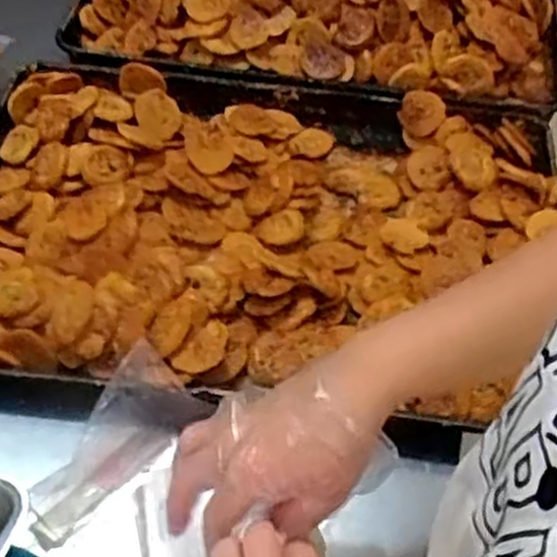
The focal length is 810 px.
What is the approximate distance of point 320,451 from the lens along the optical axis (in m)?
0.459

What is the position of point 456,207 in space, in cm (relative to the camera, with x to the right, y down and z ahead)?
(18.4, -7.4, 83.3)

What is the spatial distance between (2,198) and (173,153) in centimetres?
18.3

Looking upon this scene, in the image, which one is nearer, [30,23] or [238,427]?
[238,427]

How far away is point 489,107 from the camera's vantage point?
2.990 ft

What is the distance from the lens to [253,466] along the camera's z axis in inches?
18.20

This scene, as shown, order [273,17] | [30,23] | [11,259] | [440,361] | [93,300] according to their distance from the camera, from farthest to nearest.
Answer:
[30,23] → [273,17] → [11,259] → [93,300] → [440,361]

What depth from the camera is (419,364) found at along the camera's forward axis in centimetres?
46.8

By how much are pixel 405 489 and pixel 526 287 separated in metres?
0.288

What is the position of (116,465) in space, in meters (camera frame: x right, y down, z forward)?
(-0.134, 0.154, 0.673)

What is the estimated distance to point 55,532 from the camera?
640mm

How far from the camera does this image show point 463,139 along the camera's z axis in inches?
35.14

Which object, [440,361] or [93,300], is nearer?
[440,361]

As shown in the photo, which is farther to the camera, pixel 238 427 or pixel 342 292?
pixel 342 292

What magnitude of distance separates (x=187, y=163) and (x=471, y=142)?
1.024 feet

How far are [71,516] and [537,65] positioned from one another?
75.3cm

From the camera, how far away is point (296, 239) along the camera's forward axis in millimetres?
811

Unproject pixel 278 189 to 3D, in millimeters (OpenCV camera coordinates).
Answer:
(0, -91, 818)

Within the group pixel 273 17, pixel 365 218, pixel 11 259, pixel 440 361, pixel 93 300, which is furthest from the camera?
pixel 273 17

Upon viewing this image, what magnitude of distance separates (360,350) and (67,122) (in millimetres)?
522

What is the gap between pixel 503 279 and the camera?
49.1 centimetres

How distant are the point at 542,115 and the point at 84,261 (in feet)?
1.767

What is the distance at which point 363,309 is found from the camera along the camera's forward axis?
75.4 cm
